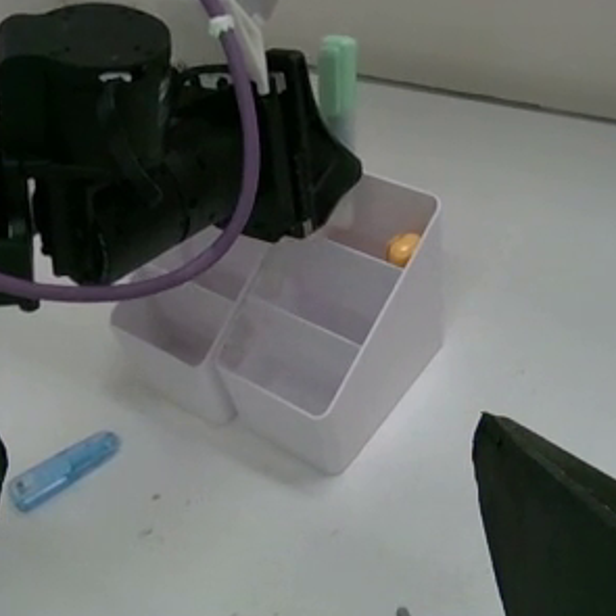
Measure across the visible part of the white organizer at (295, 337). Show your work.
Real span ≈ 19.8 cm
Edges: (189, 409), (438, 278)
Span in pixels = √((438 − 189)² + (409 − 278)²) = 281 px
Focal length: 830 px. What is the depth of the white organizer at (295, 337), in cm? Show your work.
Distance = focal length × real span / span in pixels = 830 × 19.8 / 281 = 58.5 cm
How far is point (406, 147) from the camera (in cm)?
76.5
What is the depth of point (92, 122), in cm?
32.2
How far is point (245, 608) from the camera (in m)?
0.507
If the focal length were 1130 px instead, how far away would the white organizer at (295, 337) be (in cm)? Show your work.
Distance = focal length × real span / span in pixels = 1130 × 19.8 / 281 = 79.6 cm
